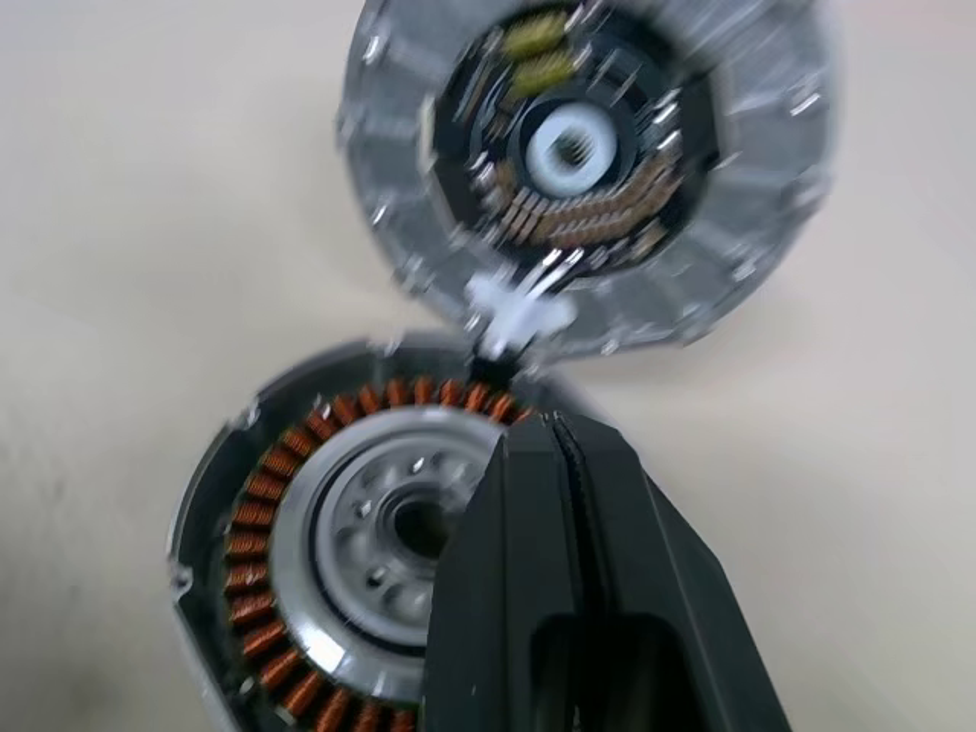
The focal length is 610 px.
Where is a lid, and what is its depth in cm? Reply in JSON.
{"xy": [584, 176], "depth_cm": 12.4}
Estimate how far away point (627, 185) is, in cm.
12.3
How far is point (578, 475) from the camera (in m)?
0.074
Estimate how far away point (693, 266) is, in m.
0.125
